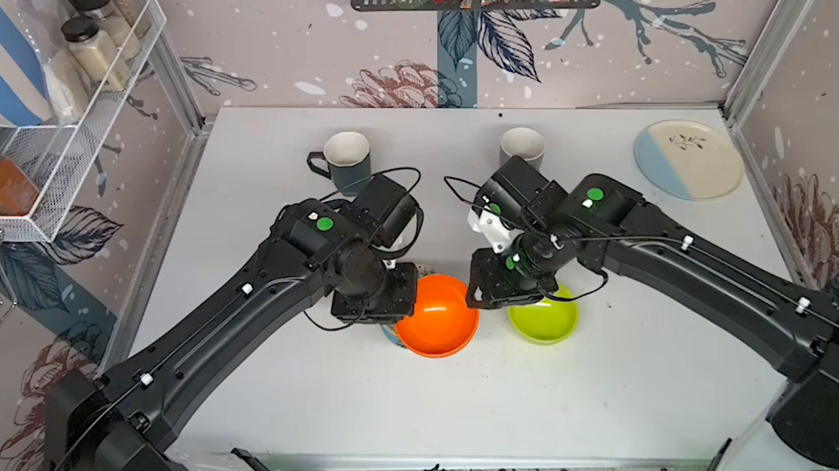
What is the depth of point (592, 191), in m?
0.55
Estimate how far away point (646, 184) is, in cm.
111.2
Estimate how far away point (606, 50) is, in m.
1.20
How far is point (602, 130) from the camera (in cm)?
120.9
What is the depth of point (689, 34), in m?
1.17
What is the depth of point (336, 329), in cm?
63.3
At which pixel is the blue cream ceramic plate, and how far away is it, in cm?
(678, 158), 115.8 cm
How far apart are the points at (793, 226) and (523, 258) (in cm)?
74.0
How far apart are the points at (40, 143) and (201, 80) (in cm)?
47.1
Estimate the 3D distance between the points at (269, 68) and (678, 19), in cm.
84.4
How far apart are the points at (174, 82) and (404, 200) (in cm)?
78.2
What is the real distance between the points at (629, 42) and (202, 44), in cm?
87.1
